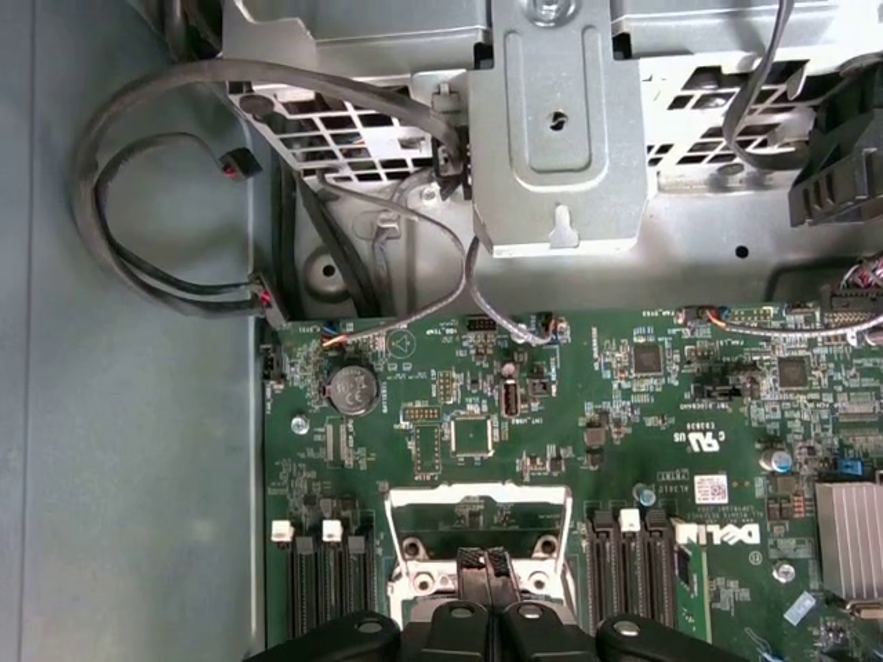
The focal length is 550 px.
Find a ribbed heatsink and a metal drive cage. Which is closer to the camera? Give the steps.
Ribbed heatsink: pixel (849, 531), depth ≈ 20.6 cm
Metal drive cage: pixel (559, 124), depth ≈ 15.2 cm
Depths: 15.2 < 20.6
Closer to the camera: metal drive cage
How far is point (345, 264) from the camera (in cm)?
24.4
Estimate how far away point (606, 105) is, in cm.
15.1
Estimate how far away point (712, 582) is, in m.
0.22
